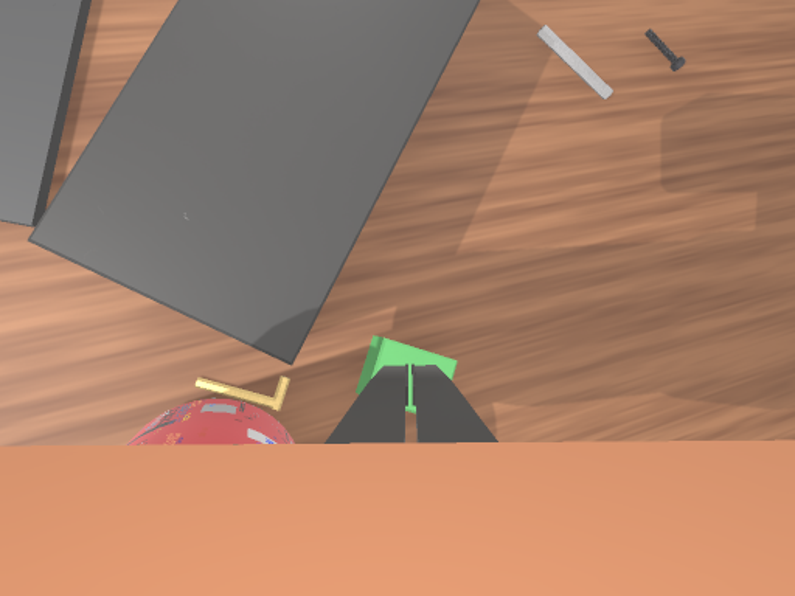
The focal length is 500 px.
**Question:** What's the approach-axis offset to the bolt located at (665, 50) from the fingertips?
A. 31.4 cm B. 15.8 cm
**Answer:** B

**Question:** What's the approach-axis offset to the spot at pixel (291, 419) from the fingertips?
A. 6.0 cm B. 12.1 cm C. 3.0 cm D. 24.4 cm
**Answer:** A

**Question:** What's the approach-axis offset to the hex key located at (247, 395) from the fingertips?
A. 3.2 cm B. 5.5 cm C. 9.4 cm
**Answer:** B

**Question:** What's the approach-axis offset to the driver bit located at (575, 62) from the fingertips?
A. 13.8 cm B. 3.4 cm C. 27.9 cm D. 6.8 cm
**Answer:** A

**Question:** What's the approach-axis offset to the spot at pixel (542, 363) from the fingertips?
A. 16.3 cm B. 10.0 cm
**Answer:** B

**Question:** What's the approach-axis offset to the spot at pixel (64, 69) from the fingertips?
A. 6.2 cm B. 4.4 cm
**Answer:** A

